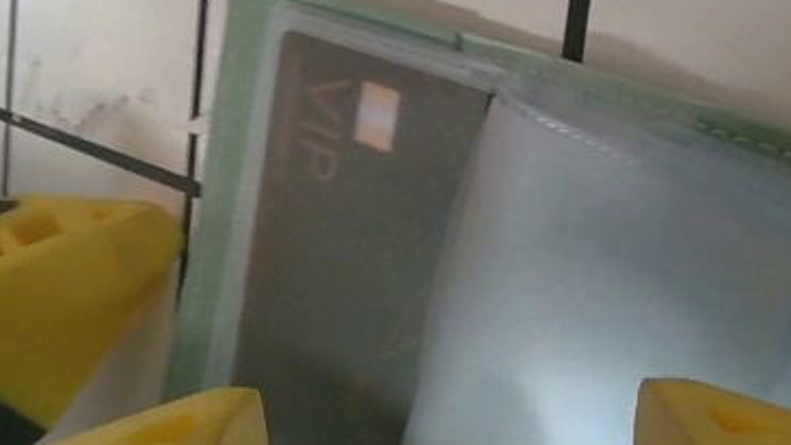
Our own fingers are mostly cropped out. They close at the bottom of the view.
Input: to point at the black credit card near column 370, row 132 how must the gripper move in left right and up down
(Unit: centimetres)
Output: left by 1.3, then up by 0.0
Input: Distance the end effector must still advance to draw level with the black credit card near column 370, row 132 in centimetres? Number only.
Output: 6.9
